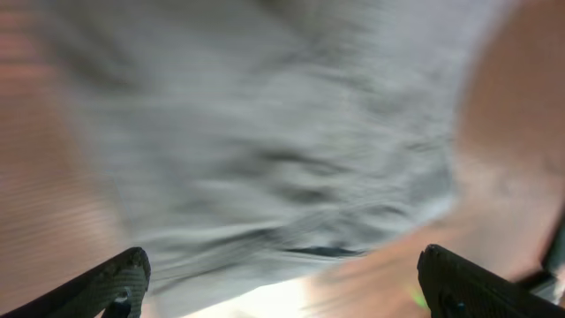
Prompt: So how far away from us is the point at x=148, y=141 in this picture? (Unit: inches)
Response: approximately 7.5 in

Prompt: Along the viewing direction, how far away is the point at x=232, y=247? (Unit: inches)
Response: approximately 9.5 in

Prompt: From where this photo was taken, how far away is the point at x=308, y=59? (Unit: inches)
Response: approximately 8.2 in

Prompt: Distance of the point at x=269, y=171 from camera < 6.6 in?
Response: no

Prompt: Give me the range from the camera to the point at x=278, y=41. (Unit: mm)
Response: approximately 197 mm

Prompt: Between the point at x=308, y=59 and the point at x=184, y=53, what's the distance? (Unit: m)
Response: approximately 0.086 m

